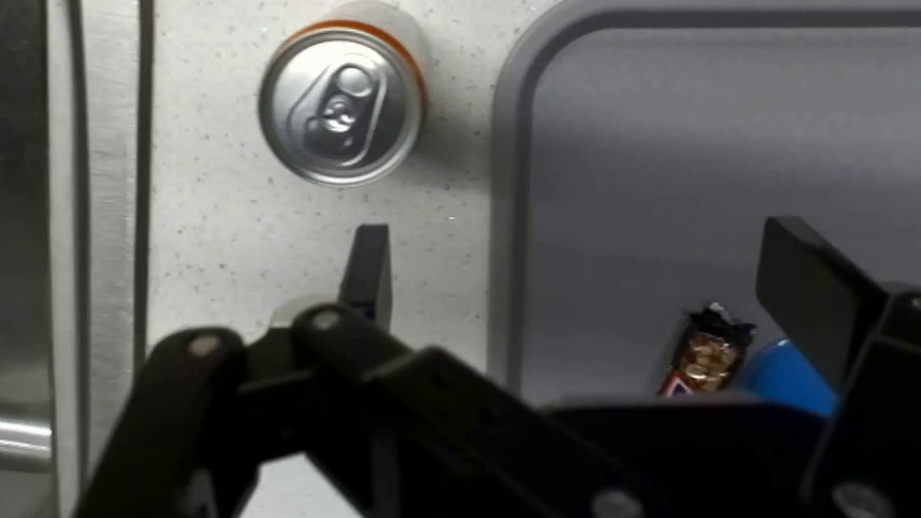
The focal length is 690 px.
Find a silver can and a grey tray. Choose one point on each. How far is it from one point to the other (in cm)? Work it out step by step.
Silver can: at (341, 90), depth ≈ 22.3 cm
Grey tray: at (710, 108), depth ≈ 33.2 cm
Offset in the image plane ≈ 16.1 cm
Depth offset = 33.2 − 22.3 = 10.9 cm
Distance = √(offset in the image plane² + depth offset²) = √(16.1² + 10.9²) = 19.4 cm
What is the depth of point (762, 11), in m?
0.31
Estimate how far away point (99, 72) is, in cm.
32.0
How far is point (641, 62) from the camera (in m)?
0.33
